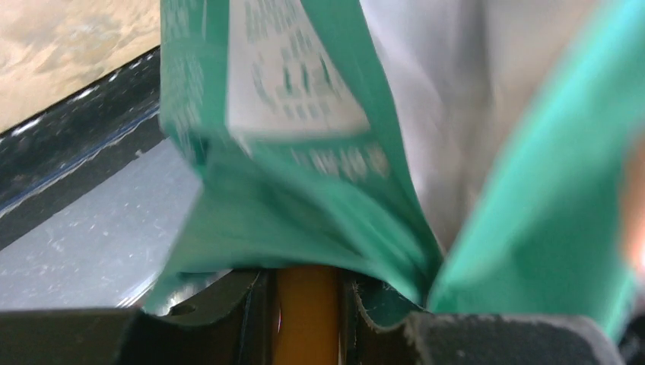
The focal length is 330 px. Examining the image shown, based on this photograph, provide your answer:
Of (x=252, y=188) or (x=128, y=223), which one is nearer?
(x=252, y=188)

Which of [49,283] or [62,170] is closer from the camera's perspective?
[62,170]

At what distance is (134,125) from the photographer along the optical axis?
0.31 m

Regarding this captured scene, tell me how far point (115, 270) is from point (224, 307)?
55.9 centimetres

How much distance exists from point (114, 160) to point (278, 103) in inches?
11.15

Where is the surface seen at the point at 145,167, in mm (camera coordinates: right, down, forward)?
(-211, -20, 376)

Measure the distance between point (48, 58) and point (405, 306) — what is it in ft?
0.89

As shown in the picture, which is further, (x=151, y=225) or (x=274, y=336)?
(x=151, y=225)

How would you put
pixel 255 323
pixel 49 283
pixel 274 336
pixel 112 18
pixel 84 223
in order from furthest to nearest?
1. pixel 49 283
2. pixel 84 223
3. pixel 112 18
4. pixel 274 336
5. pixel 255 323

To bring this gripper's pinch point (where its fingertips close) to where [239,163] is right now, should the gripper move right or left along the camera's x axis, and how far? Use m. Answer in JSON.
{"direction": "left", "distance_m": 0.025}

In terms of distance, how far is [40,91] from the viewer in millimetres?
227

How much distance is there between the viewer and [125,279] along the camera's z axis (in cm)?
57.4

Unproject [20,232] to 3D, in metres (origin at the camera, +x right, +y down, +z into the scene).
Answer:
(-0.288, 0.044, 0.303)

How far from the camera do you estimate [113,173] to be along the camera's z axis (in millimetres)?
342

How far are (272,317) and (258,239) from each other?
2.6cm

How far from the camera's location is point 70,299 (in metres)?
0.48

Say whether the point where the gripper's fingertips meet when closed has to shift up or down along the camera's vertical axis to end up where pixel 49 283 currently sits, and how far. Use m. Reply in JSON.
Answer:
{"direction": "down", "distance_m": 0.098}

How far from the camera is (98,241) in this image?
1.364 feet

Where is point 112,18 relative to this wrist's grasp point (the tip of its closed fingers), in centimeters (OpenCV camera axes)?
(-14.3, -14.1, 7.8)

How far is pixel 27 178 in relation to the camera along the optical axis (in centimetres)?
26.8

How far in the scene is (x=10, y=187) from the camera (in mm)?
262

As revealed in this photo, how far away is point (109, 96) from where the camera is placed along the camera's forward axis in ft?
0.89

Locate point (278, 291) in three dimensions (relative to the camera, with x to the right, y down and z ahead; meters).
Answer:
(-0.016, 0.035, 0.106)

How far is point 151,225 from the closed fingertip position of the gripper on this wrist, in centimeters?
44.4

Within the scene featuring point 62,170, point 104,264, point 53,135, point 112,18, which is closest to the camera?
point 112,18

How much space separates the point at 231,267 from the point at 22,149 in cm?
25.0

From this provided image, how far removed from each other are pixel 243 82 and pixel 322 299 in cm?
8.4
